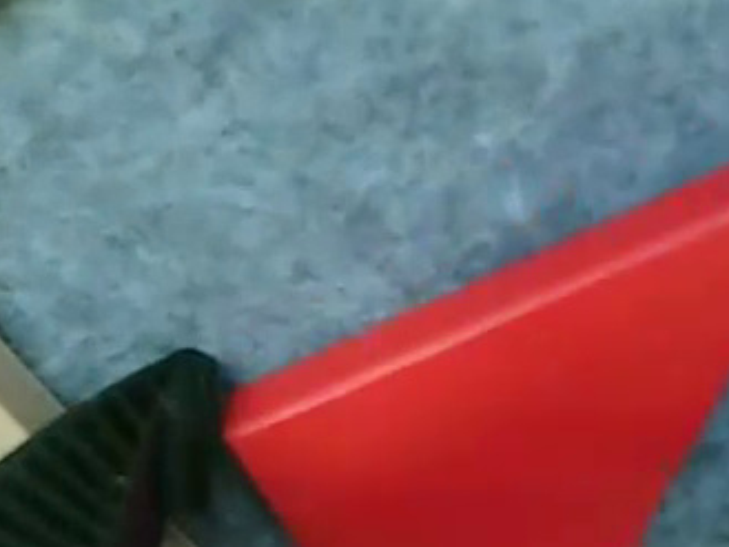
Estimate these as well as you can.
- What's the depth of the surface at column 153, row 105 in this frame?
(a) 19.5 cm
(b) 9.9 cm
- b
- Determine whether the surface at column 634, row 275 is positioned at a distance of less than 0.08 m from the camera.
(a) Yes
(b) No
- b
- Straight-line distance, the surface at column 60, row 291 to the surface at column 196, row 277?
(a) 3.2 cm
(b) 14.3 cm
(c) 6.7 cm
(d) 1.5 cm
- d
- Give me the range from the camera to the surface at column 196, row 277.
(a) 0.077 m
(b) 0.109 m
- b
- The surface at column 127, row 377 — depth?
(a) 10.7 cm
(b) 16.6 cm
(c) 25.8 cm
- a
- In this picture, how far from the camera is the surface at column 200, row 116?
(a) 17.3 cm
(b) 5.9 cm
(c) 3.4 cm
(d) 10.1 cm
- d
